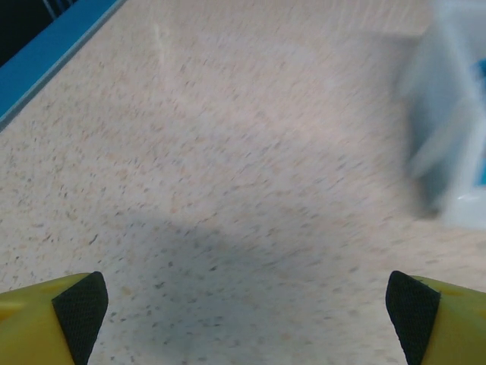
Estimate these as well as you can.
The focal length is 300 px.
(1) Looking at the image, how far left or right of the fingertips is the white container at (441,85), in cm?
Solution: Approximately 13.9 cm right.
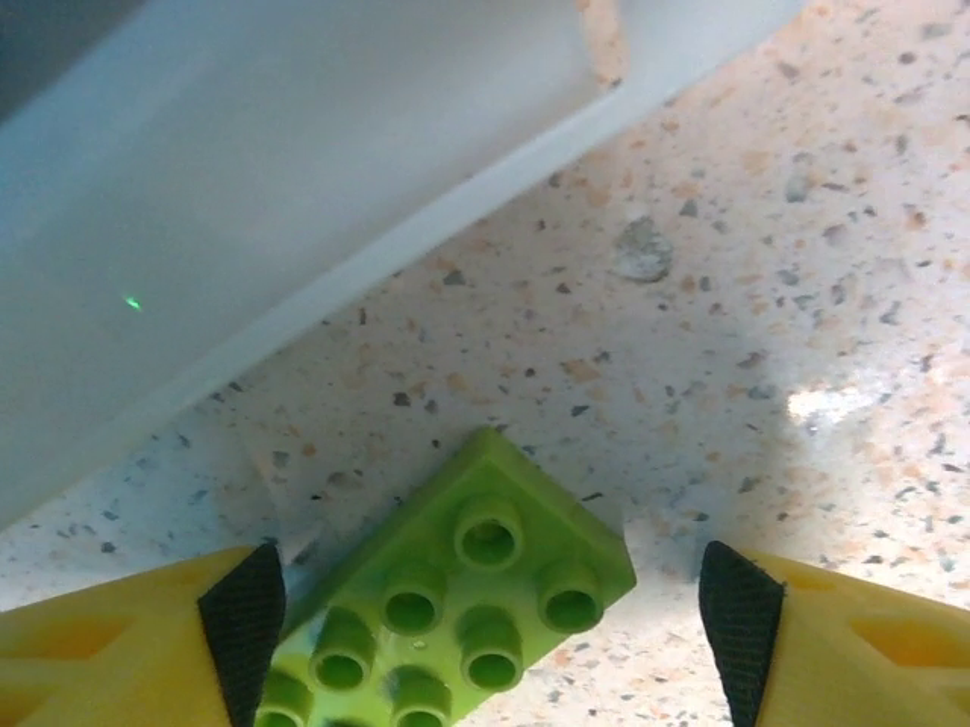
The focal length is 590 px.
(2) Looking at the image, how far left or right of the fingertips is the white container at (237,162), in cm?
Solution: Approximately 3.2 cm left.
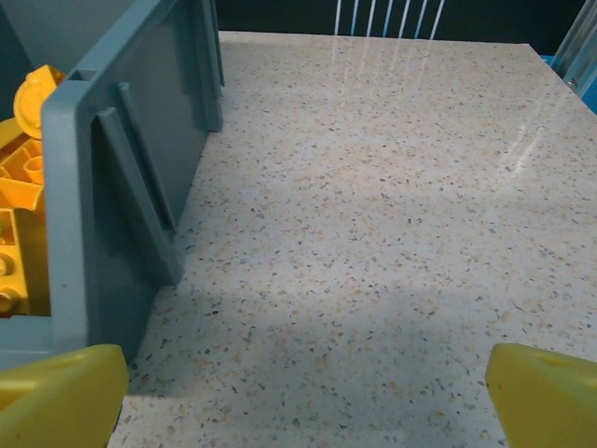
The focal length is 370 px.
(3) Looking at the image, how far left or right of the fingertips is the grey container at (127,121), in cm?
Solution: Approximately 6.1 cm left.
